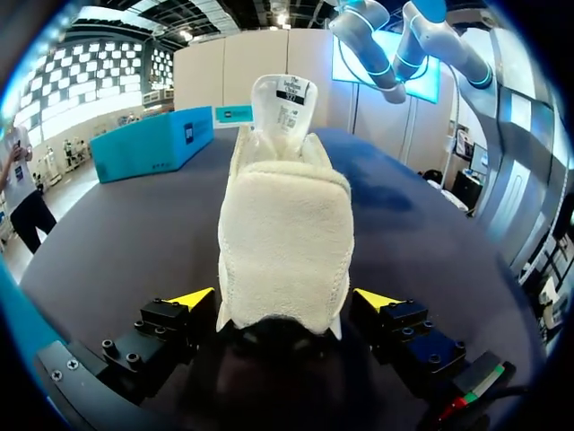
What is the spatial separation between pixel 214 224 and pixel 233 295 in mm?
179

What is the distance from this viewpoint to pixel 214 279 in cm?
16.2

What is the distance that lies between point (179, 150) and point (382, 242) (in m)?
0.453

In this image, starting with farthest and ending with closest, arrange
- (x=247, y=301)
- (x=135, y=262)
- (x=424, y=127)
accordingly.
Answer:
(x=424, y=127) > (x=135, y=262) > (x=247, y=301)

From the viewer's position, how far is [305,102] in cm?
15.0

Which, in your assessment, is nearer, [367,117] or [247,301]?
[247,301]

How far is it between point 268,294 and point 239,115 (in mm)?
1806

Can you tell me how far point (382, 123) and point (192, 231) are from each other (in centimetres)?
244.3

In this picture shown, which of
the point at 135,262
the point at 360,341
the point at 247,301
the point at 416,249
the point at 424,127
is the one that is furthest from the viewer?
the point at 424,127

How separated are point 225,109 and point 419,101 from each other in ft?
7.659

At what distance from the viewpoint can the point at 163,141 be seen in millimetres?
333

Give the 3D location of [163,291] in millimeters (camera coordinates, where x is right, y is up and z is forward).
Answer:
(-114, -67, 142)

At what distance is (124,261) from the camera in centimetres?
16.1

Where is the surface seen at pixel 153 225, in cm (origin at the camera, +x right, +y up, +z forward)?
(-18.4, -0.8, 22.0)

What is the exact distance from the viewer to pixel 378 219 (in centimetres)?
25.0

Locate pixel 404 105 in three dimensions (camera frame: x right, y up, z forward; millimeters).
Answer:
(1483, 1427, 1702)

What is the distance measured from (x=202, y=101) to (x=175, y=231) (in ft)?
8.198

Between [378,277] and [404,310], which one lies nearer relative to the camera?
[404,310]

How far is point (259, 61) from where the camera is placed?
1.604 meters

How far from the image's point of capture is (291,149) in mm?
171

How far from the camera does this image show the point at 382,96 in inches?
66.43

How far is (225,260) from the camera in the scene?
62mm

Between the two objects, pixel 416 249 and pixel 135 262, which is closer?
pixel 135 262
